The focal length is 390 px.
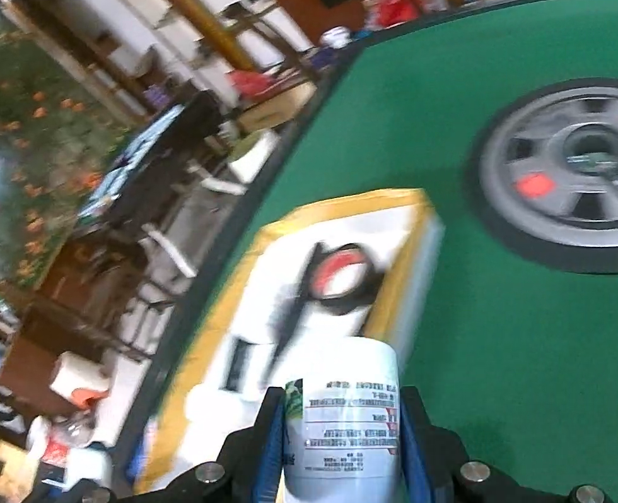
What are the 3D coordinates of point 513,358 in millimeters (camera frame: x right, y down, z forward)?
(119, 60, 198)

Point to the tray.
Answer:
(408, 223)

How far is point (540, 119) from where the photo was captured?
295 mm

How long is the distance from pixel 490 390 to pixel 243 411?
169 mm

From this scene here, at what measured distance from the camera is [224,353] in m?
0.349

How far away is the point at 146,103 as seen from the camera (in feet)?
10.167

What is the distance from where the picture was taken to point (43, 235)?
2532mm

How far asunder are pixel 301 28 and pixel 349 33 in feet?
1.248

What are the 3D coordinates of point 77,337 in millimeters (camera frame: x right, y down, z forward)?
(-1722, 577, 2459)

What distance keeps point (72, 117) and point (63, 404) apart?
88.34 inches

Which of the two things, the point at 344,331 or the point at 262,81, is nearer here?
the point at 344,331

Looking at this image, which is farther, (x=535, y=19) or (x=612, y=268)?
(x=535, y=19)

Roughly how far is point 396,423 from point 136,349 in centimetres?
208.8

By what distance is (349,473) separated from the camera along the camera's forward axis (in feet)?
0.299

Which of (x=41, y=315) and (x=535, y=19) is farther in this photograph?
(x=41, y=315)

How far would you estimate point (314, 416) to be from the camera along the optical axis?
9.9 cm

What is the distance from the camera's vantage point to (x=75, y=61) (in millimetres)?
2622

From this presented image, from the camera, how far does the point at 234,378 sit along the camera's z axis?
32.2 cm
